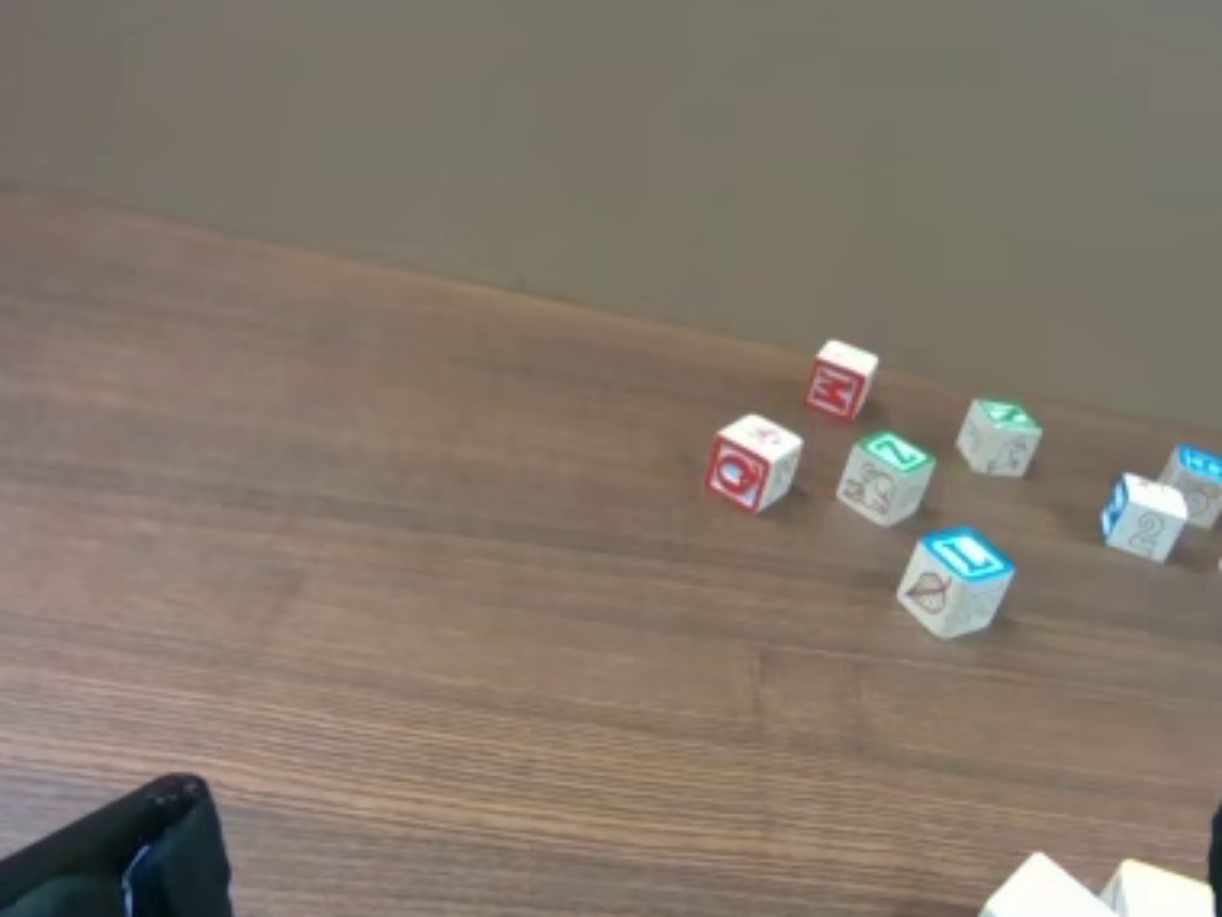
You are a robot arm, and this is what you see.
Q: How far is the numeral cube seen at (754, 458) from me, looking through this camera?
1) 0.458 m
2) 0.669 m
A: 1
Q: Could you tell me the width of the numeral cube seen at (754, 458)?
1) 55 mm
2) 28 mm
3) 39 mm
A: 3
